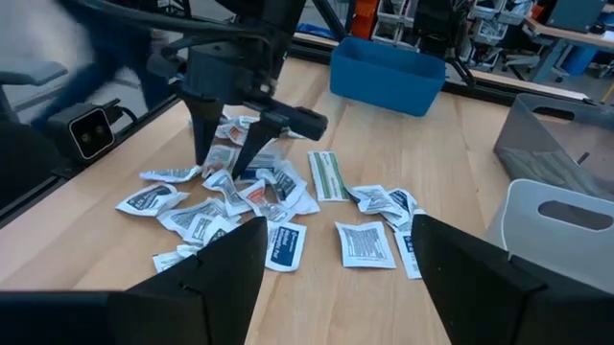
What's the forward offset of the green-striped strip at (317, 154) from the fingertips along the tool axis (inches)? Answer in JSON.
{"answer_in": 10.9}

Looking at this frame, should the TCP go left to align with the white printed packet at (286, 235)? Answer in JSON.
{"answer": true}

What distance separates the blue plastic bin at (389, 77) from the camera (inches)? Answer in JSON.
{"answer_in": 19.1}

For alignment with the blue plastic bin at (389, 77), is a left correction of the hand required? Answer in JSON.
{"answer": false}

